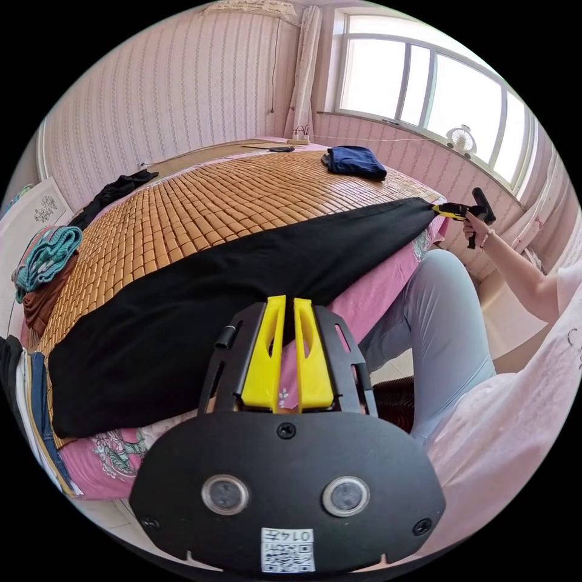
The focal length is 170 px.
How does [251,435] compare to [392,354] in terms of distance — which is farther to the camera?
[392,354]

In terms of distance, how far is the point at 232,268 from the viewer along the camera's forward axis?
0.815 ft

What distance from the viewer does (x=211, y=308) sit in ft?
0.68

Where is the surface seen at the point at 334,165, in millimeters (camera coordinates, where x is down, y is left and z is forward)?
(-617, -198, 648)

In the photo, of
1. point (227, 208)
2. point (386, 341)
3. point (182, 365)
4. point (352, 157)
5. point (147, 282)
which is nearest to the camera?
point (182, 365)

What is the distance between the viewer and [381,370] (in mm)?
766

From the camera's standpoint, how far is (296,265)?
26.2 centimetres

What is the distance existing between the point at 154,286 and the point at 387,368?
3.231ft

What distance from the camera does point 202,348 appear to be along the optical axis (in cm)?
17.6

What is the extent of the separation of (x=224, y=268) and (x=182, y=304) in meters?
0.08

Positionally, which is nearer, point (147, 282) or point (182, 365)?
point (182, 365)

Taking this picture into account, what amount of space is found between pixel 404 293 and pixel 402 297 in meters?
0.02

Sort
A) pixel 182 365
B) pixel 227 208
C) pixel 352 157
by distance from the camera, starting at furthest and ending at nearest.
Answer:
1. pixel 352 157
2. pixel 227 208
3. pixel 182 365

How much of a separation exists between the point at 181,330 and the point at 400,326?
0.57 meters

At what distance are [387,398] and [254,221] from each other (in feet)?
2.45

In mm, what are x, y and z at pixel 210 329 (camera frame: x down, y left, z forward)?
(39, 99, 191)

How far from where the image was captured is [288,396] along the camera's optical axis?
7.97 inches

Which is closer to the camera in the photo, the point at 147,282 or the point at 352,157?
the point at 147,282

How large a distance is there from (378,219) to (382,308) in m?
0.24

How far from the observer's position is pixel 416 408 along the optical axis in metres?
0.34

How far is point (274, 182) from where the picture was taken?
541 mm

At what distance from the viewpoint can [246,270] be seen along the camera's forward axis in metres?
0.25

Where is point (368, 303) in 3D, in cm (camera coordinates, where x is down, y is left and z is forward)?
(1.1, -13.0, 27.8)
